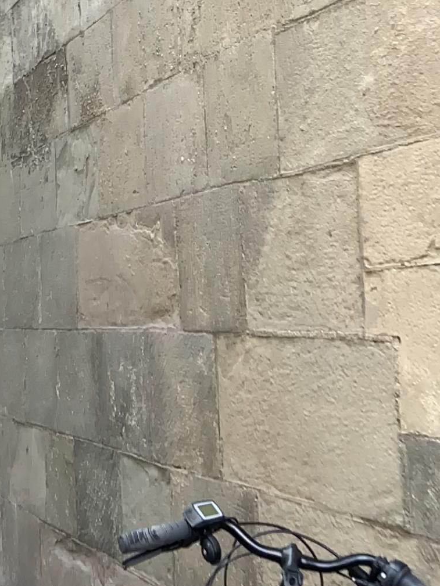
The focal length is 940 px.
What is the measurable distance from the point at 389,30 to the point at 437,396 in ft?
2.21

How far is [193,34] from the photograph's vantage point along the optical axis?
2.34m

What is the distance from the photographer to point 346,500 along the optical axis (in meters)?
1.87

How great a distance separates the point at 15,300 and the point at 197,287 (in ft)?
5.14

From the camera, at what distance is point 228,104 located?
7.20 feet

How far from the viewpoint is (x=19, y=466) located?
12.0ft

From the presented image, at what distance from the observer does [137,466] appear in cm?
272

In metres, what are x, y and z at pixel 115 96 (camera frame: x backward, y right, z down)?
(-2.79, -0.32, -0.60)

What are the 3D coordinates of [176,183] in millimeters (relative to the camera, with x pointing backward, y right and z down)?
(-2445, -115, -289)

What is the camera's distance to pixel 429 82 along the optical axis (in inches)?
64.6

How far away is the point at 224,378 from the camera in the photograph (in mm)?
2254

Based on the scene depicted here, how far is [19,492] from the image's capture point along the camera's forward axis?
12.1ft

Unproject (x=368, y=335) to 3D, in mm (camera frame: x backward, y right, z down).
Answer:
(-1799, 282, 80)

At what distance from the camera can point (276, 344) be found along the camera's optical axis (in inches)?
81.2
